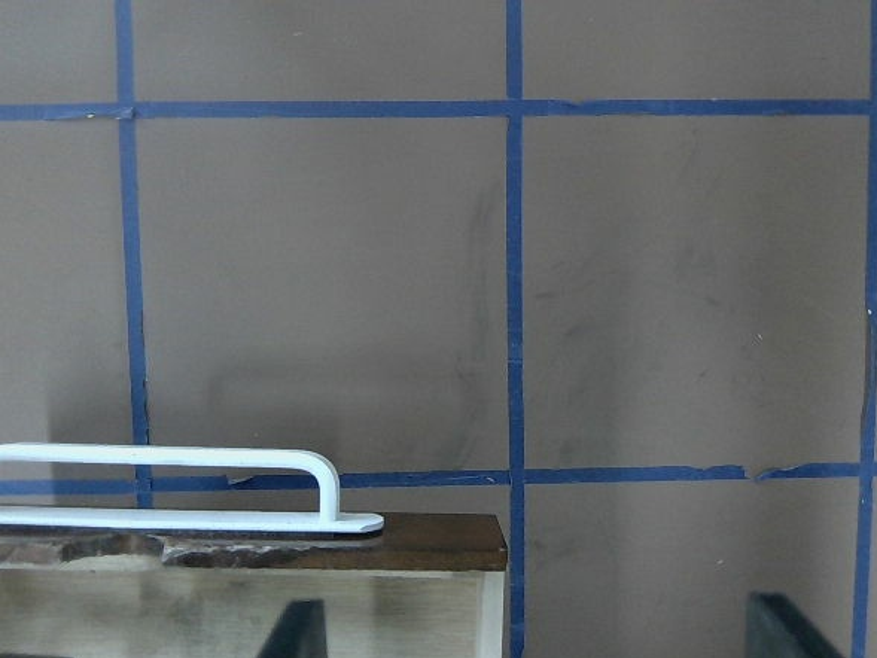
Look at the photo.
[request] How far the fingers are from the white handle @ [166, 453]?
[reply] 21.6 cm
